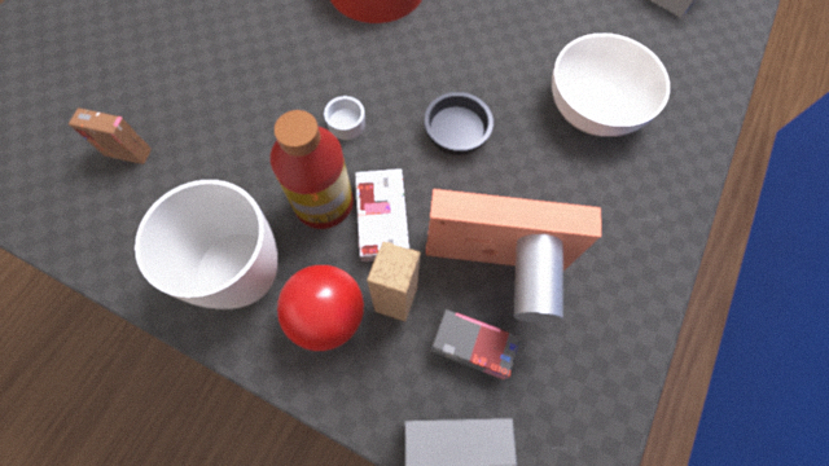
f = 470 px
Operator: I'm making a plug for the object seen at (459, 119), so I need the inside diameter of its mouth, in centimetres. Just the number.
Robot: 6
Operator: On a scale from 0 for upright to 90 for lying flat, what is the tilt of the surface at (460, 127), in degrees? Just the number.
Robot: 90
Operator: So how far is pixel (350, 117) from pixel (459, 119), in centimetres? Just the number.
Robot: 11
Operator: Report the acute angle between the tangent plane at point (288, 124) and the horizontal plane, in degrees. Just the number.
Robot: 0
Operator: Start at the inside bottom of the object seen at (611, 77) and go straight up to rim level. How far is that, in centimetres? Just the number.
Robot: 4
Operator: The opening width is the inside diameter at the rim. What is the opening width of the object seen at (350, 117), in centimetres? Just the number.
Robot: 3
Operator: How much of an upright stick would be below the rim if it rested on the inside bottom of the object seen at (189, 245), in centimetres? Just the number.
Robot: 8
